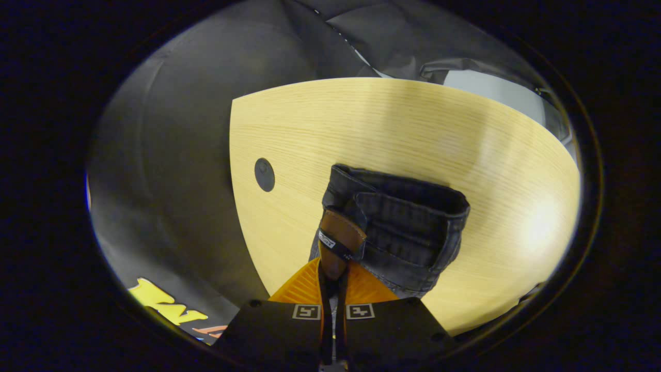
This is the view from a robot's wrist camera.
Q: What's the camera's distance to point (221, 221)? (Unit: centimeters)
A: approx. 32.4 centimeters
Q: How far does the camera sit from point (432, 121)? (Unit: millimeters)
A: approx. 110 millimeters
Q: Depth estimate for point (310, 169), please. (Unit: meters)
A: approx. 0.196 meters
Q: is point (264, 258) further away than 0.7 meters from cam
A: no
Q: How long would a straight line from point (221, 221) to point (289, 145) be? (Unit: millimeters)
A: approx. 283 millimeters
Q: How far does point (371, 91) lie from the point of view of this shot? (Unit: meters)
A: approx. 0.128 meters
